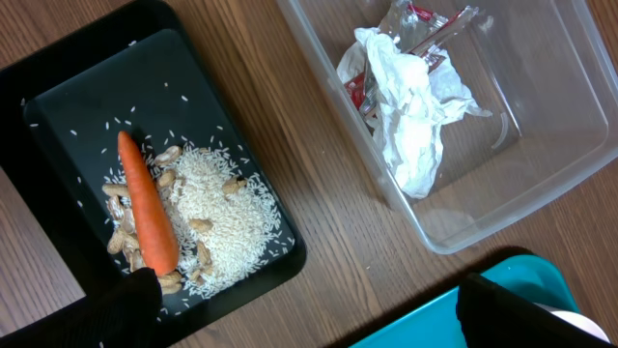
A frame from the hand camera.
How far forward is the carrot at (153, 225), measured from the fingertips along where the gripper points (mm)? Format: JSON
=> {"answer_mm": 161}
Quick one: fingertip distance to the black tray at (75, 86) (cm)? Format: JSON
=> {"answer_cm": 31.6}
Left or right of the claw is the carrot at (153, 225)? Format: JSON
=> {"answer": "left"}
